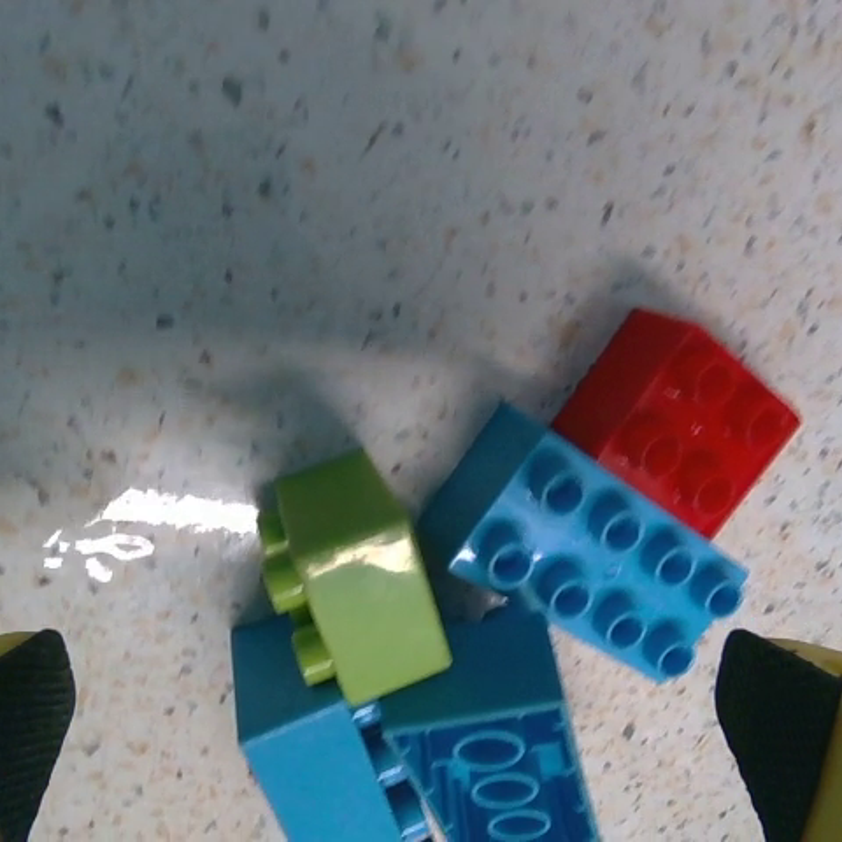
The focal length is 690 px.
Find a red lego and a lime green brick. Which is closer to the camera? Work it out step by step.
Red lego: at (663, 411), depth ≈ 12.8 cm
Lime green brick: at (344, 570), depth ≈ 10.7 cm
Compare the depths: 10.7 < 12.8
Closer to the camera: lime green brick
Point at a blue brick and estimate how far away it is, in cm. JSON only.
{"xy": [528, 521], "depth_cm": 12.8}
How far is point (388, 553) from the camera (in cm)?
10.8
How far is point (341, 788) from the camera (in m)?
0.120
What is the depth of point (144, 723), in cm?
14.2
